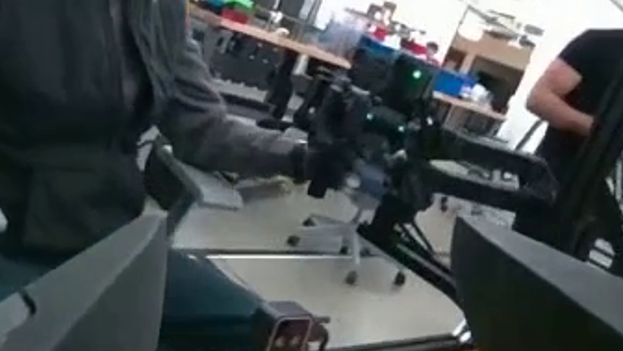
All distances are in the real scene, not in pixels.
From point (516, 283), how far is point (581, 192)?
0.763 m

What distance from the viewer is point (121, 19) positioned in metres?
0.781

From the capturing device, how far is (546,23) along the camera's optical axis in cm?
496.7

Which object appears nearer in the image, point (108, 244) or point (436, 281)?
point (108, 244)

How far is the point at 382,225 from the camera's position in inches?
39.10

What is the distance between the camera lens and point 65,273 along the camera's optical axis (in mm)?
79

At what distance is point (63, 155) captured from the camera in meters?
0.771

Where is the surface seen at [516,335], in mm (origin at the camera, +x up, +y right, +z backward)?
(-23, 29, -90)

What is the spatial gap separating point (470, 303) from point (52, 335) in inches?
2.66

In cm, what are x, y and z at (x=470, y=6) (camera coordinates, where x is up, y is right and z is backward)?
(142.1, 132.0, -511.9)

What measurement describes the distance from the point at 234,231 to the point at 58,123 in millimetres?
2578

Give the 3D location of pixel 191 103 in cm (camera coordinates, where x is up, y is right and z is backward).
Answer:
(11.0, -18.2, -89.9)

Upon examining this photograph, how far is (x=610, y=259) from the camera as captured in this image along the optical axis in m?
0.786

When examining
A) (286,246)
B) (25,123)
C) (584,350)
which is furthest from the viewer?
(286,246)

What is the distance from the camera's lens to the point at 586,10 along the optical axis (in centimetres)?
492.1

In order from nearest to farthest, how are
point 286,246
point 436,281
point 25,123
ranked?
point 25,123 → point 436,281 → point 286,246

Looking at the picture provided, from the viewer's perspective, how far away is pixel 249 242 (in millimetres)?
3237

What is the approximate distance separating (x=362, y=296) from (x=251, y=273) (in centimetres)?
63.0

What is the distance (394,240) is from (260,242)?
2374mm

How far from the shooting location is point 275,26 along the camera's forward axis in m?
4.166

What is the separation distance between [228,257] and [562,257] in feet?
9.641

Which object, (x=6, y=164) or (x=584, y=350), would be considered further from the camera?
(x=6, y=164)
